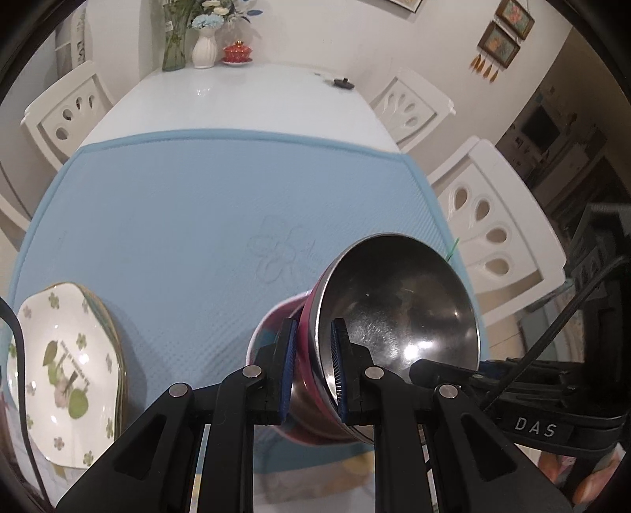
In this photo, of the spot at pixel x=228, y=118 and the spot at pixel x=275, y=254, the one closer to the camera is the spot at pixel x=275, y=254.
The additional distance from the camera to the blue mat near x=177, y=220, beyond the spot at pixel x=148, y=429, is one hundred ninety-nine millimetres.
The spot at pixel x=210, y=107 sits three hundred eighty-nine millimetres from the camera.
Between the spot at pixel x=452, y=146 and the spot at pixel x=342, y=278, the nearer to the camera turns out to be the spot at pixel x=342, y=278.
Seen from the camera, the spot at pixel x=139, y=153 lies at a depth of two hundred seventy-four millimetres.
